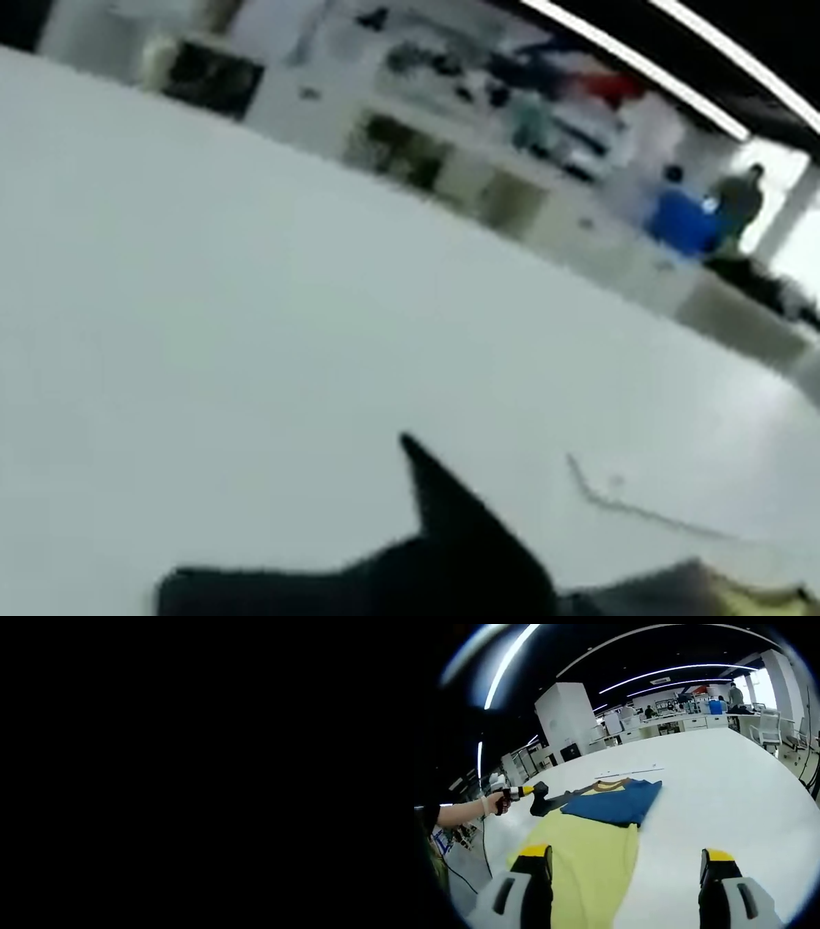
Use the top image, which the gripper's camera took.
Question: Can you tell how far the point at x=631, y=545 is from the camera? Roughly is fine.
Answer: Depth: 31 cm.

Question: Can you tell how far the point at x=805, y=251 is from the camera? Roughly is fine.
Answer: Depth: 467 cm.

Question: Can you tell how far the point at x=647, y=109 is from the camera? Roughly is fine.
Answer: Depth: 588 cm.

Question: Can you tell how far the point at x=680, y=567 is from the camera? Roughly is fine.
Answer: Depth: 30 cm.

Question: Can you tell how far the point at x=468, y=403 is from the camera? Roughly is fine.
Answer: Depth: 39 cm.

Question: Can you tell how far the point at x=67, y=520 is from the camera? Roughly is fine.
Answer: Depth: 18 cm.

